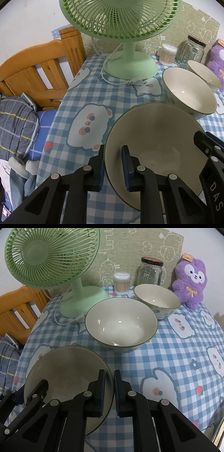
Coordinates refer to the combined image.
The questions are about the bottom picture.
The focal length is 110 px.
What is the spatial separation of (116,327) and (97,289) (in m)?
0.202

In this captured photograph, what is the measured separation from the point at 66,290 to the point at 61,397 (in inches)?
16.10

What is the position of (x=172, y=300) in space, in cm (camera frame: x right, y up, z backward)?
(16.6, 11.1, -24.5)

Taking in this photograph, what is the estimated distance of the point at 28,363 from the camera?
20.4cm

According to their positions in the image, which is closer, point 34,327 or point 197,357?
point 197,357

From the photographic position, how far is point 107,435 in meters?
0.123

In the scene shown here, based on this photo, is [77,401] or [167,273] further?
[167,273]

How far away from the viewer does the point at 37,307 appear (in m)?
0.395

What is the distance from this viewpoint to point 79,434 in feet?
0.123

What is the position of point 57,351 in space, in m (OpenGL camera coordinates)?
(-0.084, -0.017, -0.148)

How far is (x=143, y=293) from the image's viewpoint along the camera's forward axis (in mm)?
268

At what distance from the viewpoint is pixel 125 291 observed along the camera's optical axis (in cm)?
34.1

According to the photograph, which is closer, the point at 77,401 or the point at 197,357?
the point at 77,401

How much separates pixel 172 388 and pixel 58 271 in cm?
31.0

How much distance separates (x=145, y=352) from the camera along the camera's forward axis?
0.217 m

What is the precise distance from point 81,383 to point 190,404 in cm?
21.8

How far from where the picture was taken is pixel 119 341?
8.19 inches

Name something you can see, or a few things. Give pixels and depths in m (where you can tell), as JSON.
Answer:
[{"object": "glass jar", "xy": [151, 271]}, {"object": "green fan", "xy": [52, 259]}, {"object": "purple plush toy", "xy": [190, 281]}, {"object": "larger bowl", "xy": [121, 329], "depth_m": 0.221}, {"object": "checked tablecloth", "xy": [178, 359], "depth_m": 0.202}, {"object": "smaller bowl", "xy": [157, 300], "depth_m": 0.275}]
